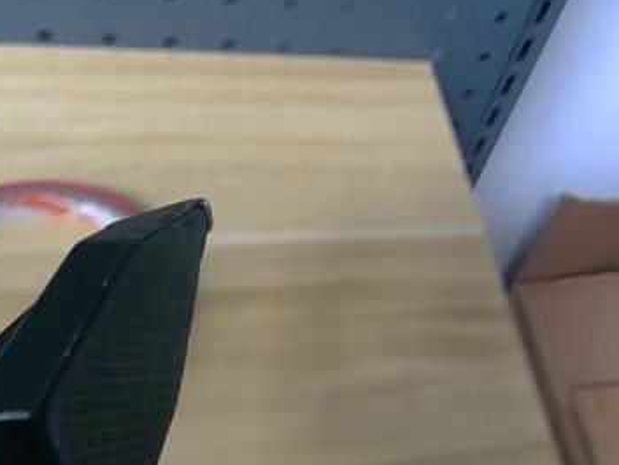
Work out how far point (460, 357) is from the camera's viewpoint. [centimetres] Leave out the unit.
23.7
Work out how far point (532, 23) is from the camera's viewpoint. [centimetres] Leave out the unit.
32.1
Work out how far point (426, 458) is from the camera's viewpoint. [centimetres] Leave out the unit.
21.6
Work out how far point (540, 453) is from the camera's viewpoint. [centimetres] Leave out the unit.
22.3
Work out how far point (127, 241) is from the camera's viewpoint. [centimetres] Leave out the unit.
8.2
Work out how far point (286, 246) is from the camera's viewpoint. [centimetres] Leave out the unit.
25.6
